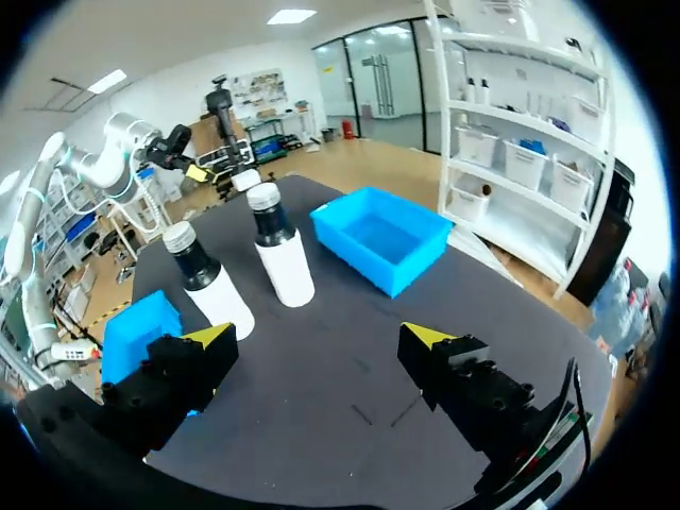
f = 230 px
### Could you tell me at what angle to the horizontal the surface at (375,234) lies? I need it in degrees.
2

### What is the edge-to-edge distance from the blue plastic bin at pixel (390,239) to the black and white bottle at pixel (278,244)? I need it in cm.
7

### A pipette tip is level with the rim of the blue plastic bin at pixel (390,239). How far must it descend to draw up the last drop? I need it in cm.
7

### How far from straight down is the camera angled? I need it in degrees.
49

